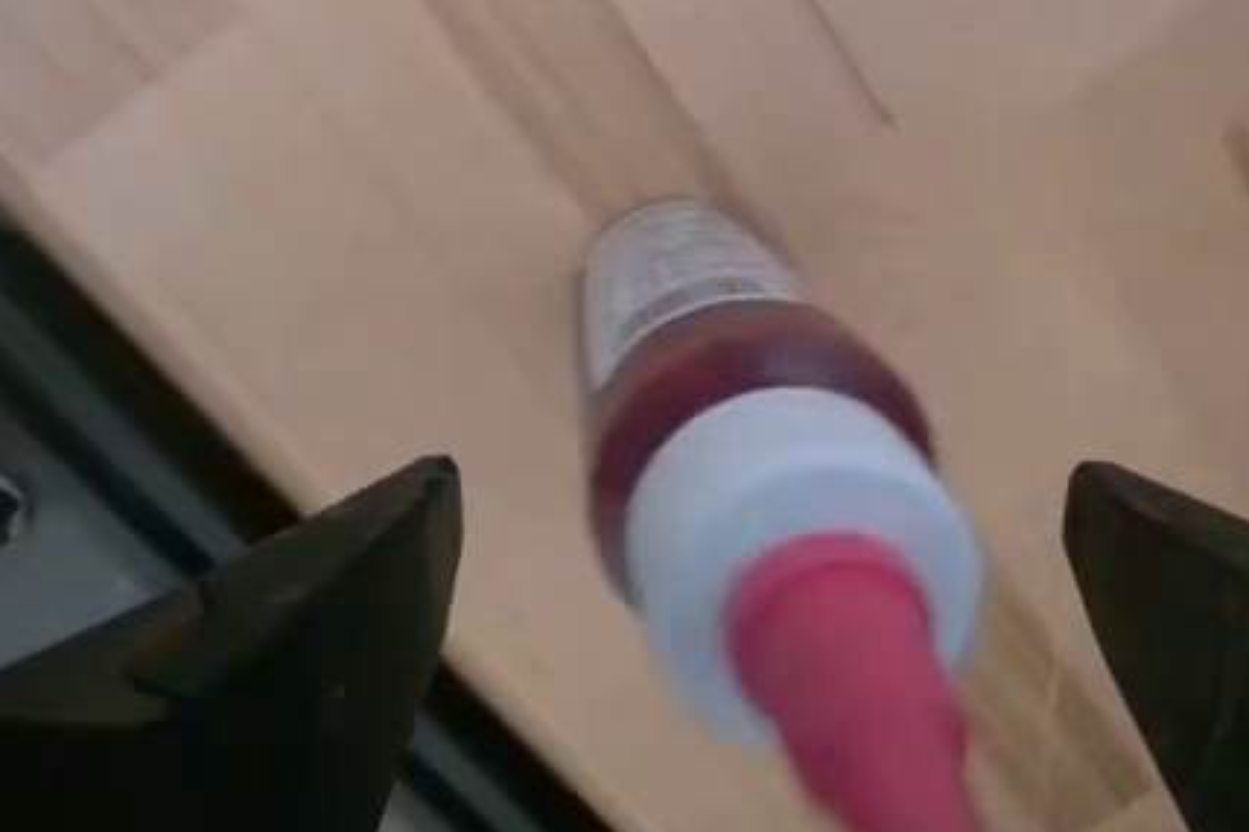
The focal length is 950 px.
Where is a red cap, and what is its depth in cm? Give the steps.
Pixel: (841, 669)
Opposite edges: (781, 734), (950, 678)
Span in the image = √((950 - 781)² + (734 - 678)²) = 178 px
True span ≈ 1.3 cm
Distance = focal length · true span / span in the image = 950 · 1.3 / 178 = 6.9 cm
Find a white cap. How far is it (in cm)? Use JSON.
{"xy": [789, 465], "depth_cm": 7.9}
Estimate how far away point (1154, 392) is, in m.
0.18
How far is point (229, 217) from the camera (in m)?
0.15
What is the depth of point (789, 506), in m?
0.08
